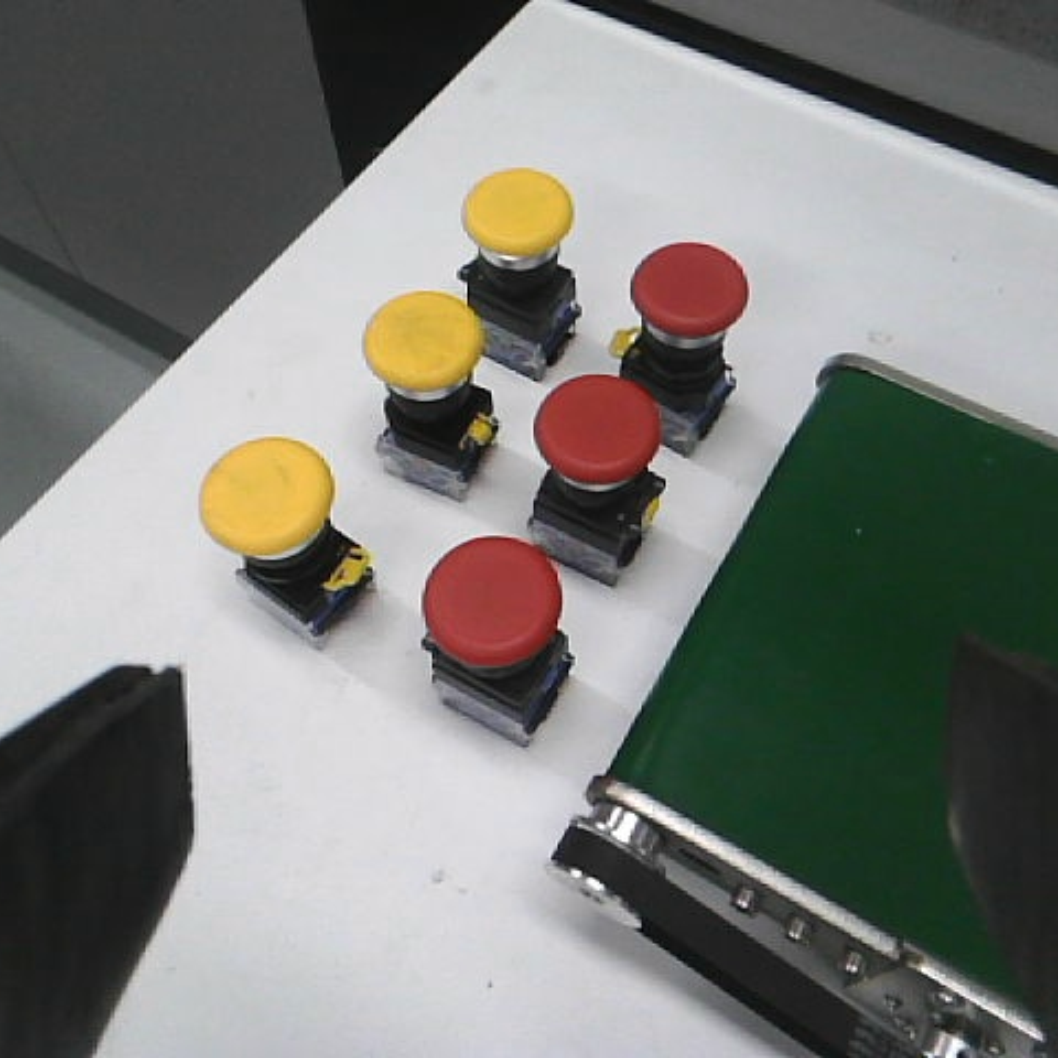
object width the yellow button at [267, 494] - 3.7cm
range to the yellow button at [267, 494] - 30.8cm
